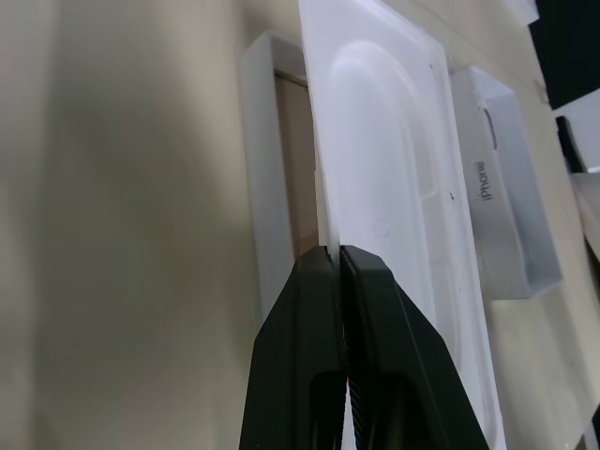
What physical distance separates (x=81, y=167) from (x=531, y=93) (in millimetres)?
578

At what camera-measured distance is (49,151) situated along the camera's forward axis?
0.10 meters

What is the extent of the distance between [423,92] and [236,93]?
83mm

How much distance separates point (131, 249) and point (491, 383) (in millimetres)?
152

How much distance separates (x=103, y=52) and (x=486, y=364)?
0.611 feet

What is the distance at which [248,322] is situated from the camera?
0.13 metres

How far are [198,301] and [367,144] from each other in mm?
88

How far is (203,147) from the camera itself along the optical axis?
5.27 inches

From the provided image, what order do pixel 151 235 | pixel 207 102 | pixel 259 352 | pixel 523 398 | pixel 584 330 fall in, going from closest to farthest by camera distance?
pixel 259 352 → pixel 151 235 → pixel 207 102 → pixel 523 398 → pixel 584 330

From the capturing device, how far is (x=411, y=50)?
16.3 centimetres

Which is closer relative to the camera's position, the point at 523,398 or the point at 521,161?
the point at 523,398

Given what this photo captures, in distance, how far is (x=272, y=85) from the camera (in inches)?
6.18

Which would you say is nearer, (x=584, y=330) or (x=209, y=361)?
(x=209, y=361)

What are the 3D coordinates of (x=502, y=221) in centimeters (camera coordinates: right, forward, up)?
(14.8, 26.5, 0.4)

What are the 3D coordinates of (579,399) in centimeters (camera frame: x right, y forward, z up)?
(28.0, 36.3, -17.3)

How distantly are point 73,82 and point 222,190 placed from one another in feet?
0.18

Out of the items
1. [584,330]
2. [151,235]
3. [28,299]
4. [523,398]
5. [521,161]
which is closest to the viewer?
[28,299]

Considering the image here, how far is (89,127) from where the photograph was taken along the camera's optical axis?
0.356ft

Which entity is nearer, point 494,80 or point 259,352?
point 259,352

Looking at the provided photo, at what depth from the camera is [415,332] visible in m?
0.07

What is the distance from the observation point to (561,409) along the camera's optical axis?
0.32 m

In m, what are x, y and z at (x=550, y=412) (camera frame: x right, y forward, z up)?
(0.212, 0.307, -0.156)

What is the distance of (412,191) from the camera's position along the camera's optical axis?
16.0cm
